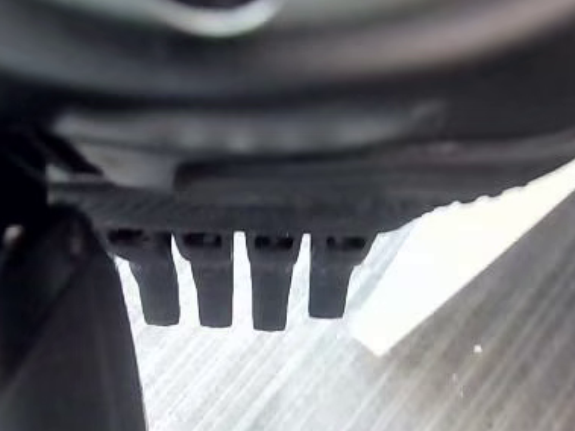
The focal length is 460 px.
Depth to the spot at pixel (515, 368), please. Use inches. Around 22.9 inches.
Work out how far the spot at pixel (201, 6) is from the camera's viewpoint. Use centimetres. Around 5.2 centimetres.
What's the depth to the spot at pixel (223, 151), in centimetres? Around 6.4 centimetres.
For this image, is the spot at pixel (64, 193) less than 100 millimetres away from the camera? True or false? True.
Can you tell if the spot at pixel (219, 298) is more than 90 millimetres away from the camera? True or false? True.
